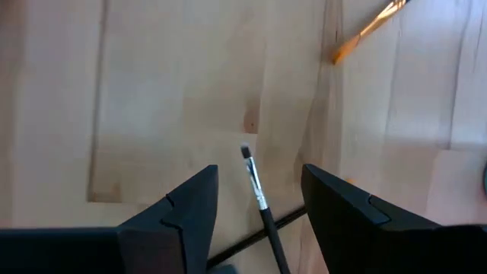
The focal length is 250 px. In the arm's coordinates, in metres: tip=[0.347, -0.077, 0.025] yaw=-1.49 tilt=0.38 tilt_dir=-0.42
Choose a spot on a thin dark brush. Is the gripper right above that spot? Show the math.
Thin dark brush: at (261, 199)
Spot straight below the gripper: (249, 165)
Gap right in the image ≈ 0.007 m
Gap up in the image ≈ -0.021 m
Image right, in the arm's axes = (cos(yaw), sin(yaw)) = (cos(-1.49), sin(-1.49)) = (0.081, -0.997)
Image up, in the arm's axes = (-sin(yaw), cos(yaw)) = (0.997, 0.081)
Move = gap right × image right + gap up × image up = 0.007 × (0.081, -0.997) + (-0.021) × (0.997, 0.081) = (-0.020, -0.009) m
Goal = tip + move = (0.347, -0.077) + (-0.020, -0.009) = (0.327, -0.086) m
Distance to move = √((-0.020)² + (-0.009)²) = 0.022 m
Lined up (within 0.02 m)? 0.022 ≥ 0.02, so no
